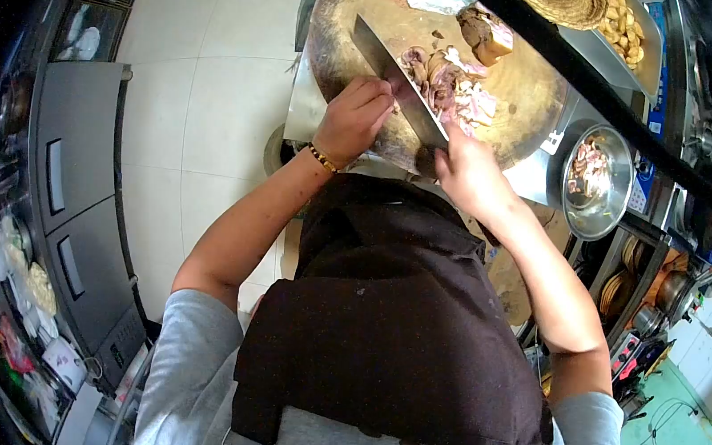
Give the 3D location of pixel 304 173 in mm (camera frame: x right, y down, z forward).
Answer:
(-63, -60, 324)

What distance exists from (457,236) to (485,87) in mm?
227

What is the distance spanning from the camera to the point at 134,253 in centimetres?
131.7

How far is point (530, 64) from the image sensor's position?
31.2 centimetres

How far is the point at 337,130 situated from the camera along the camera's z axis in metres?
0.310

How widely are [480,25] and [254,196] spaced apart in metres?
0.371

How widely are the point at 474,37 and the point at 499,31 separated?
0.038 metres

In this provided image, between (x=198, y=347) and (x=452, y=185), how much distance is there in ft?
0.942

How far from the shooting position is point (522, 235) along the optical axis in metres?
0.231

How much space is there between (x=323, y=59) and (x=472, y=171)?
0.243 meters

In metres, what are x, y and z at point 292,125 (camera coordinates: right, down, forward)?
(-0.113, -0.170, 0.450)

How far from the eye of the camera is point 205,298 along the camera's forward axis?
24.0cm

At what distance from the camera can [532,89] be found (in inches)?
12.84

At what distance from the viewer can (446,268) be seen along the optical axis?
25.5 cm

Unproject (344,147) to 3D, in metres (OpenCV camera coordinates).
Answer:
(-0.015, -0.089, 0.320)

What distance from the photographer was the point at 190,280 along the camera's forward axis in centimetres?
26.5

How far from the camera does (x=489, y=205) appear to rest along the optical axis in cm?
24.0
